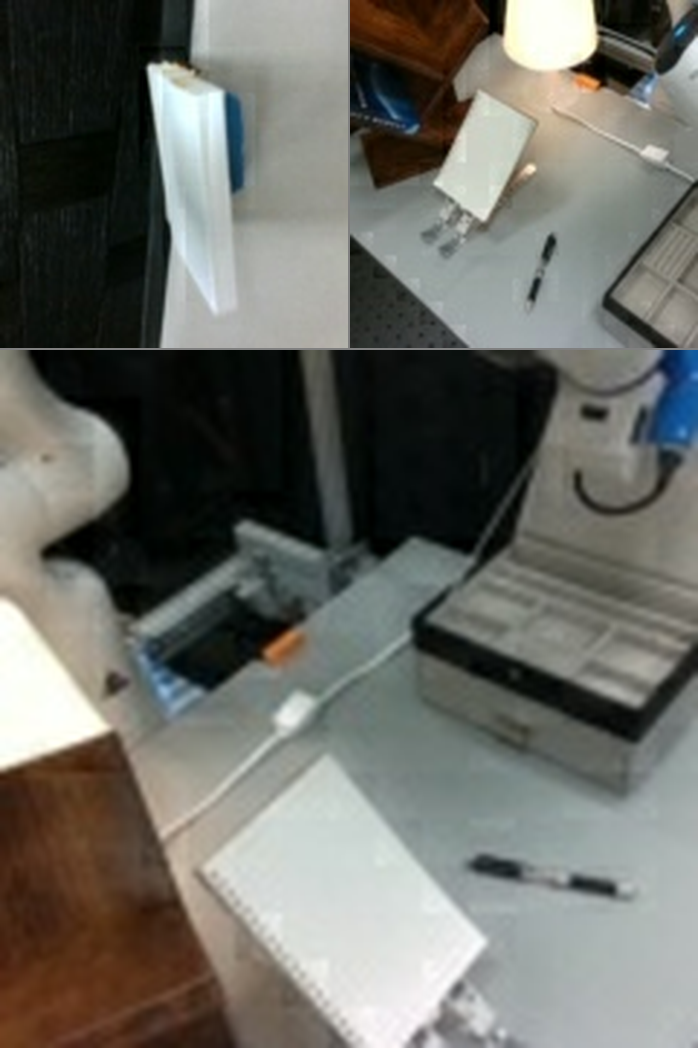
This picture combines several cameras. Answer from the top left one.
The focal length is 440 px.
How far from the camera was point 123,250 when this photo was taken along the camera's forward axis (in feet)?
0.655

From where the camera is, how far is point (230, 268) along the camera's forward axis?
0.276ft

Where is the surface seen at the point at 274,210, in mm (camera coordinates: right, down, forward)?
(24, 6, 124)

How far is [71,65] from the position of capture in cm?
13.5

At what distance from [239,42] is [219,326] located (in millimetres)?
89

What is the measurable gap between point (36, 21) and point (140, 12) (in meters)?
0.032

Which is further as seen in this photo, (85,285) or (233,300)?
(85,285)

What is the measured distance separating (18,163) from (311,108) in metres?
0.094

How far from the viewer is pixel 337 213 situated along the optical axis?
0.404ft

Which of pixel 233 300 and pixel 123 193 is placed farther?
pixel 123 193

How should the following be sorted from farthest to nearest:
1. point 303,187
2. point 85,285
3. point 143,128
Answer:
point 85,285, point 143,128, point 303,187

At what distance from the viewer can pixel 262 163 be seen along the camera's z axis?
118mm

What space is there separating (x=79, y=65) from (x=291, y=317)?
10.3 centimetres

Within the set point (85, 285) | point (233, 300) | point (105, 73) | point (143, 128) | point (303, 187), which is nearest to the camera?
point (233, 300)

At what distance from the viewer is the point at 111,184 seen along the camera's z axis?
17.1 cm

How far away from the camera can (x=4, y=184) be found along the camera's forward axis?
14.7 cm

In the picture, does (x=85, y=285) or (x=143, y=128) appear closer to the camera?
(x=143, y=128)

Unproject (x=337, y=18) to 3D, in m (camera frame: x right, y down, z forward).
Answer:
(0.034, -0.038, 0.101)

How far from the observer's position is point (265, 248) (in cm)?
13.0

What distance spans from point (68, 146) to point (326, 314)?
10.1cm

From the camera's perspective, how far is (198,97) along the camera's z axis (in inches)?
2.69

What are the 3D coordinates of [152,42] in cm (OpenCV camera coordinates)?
(-1.2, -4.8, 14.5)
